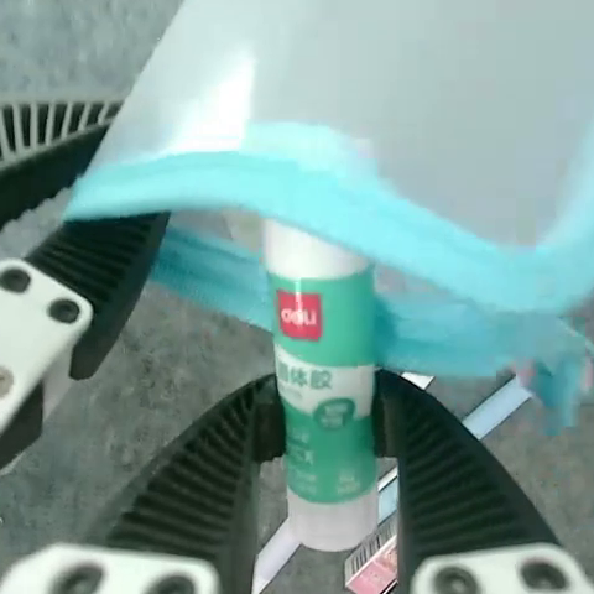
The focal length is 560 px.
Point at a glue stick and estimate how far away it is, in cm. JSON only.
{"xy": [321, 284], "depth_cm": 10.9}
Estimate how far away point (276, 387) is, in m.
0.123
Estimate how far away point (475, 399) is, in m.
0.258
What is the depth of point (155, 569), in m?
0.075
